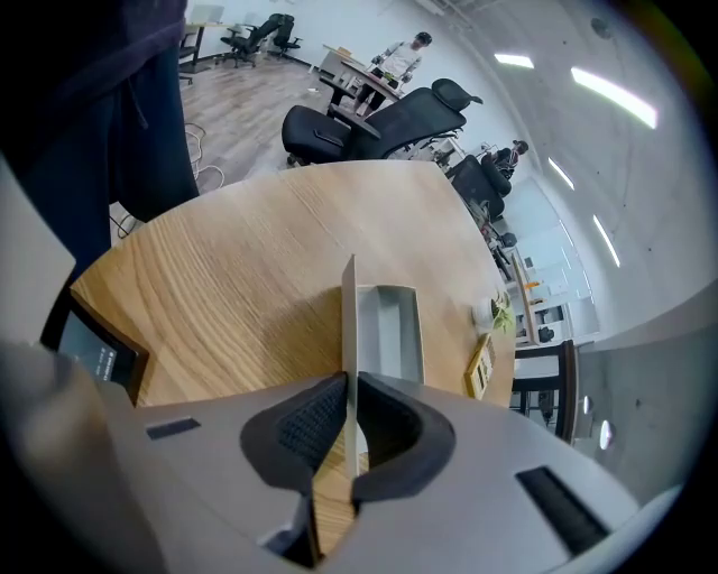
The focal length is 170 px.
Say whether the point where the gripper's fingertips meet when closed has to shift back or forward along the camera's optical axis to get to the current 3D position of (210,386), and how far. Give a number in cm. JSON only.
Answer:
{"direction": "back", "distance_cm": 1.9}

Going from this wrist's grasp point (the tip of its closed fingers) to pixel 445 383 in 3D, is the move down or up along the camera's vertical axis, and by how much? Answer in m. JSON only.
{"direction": "down", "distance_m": 0.084}

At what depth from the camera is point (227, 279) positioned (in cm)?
11.5

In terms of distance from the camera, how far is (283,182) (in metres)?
0.16

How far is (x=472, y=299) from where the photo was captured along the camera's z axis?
34.3cm

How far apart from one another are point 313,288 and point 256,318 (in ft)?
0.18

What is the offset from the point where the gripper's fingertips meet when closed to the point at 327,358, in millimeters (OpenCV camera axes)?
(-17, 6, 34)

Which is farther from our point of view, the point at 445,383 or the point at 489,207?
the point at 489,207

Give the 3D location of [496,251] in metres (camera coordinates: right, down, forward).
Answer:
(0.954, -0.259, 0.936)

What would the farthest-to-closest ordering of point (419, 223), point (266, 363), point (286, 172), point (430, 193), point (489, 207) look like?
point (489, 207), point (430, 193), point (419, 223), point (286, 172), point (266, 363)

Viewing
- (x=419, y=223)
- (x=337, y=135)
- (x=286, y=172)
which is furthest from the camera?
(x=337, y=135)

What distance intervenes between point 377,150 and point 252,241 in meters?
1.00

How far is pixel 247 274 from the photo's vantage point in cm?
12.4

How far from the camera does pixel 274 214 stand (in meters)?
0.15

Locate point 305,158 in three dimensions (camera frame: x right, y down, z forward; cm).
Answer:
(-24.0, -64.5, 69.5)

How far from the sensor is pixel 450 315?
0.26 m

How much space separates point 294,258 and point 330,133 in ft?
3.52

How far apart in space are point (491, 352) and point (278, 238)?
0.44 m

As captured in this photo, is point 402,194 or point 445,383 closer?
point 445,383

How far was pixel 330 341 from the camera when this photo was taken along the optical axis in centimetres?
14.6

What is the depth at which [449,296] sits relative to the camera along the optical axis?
279 millimetres

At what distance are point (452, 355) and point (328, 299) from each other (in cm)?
22.0

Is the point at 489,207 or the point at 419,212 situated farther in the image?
the point at 489,207

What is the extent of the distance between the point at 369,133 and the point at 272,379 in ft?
2.70

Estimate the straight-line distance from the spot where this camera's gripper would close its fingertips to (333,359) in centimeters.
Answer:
3.9

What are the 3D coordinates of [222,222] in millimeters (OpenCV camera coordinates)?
(-115, -59, 121)

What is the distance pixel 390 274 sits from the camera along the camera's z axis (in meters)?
0.21
